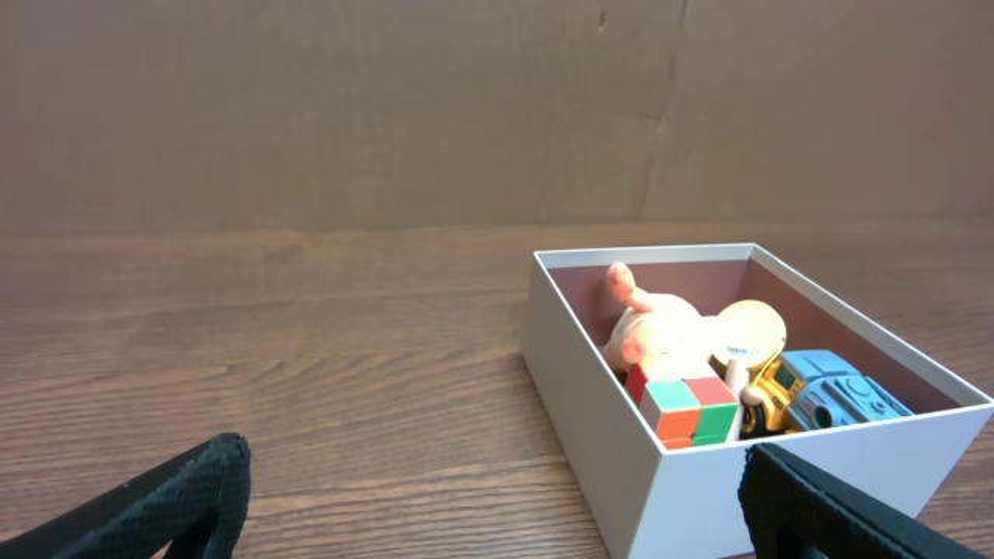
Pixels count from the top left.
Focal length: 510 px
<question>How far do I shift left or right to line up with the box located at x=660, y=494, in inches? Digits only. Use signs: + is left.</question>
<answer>-2.8</answer>
